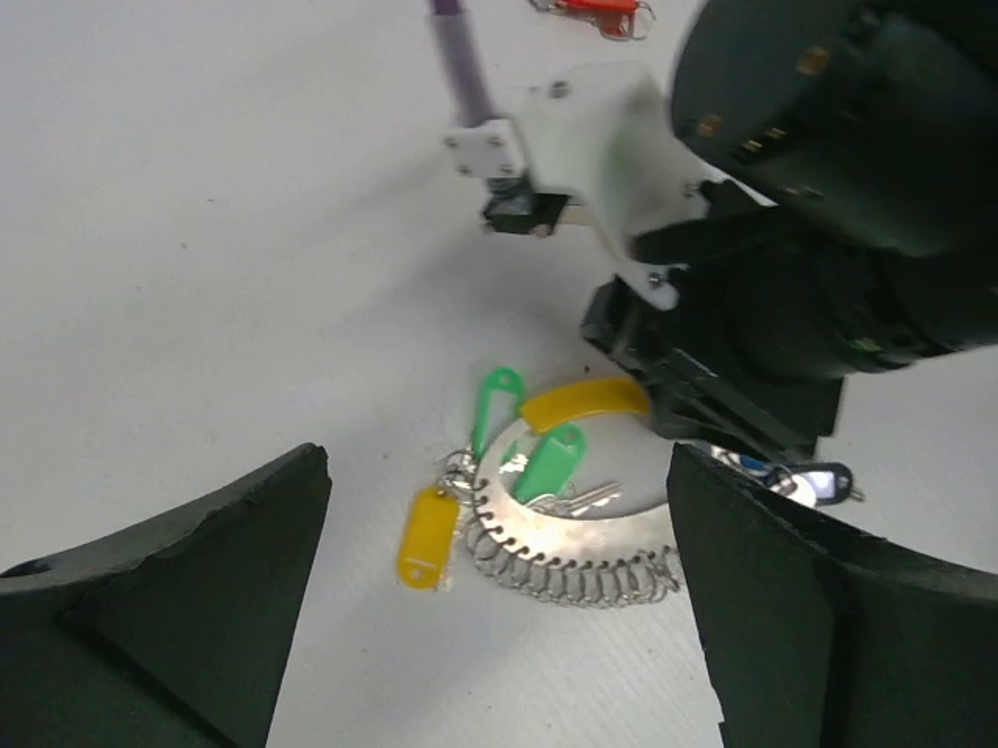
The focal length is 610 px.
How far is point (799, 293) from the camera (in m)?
0.17
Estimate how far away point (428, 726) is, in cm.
27.5
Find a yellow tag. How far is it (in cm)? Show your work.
Pixel: (424, 553)
Opposite edges: (415, 588), (443, 490)
Size in pixels = √((443 − 415)² + (588 − 490)²) = 102 px
Real size ≈ 4.7 cm
Distance = focal length × real size / size in pixels = 610 × 4.7 / 102 = 28.1 cm
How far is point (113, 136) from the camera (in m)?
0.31
